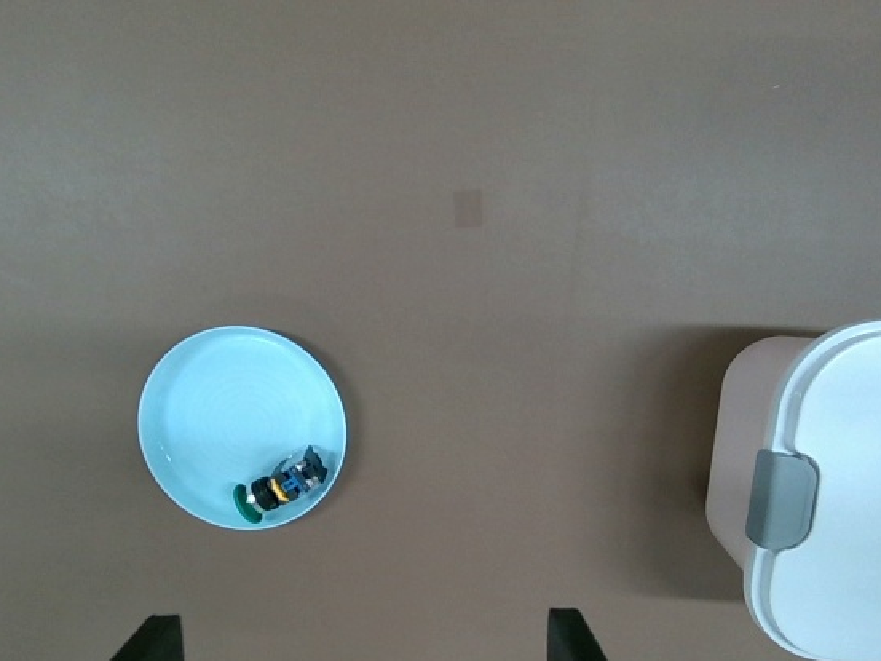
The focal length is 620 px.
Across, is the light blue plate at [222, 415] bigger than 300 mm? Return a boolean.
False

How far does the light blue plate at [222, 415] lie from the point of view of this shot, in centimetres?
Approximately 55.7 cm

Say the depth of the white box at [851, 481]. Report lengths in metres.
Approximately 0.387 m

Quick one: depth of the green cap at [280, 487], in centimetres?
Approximately 52.5 cm

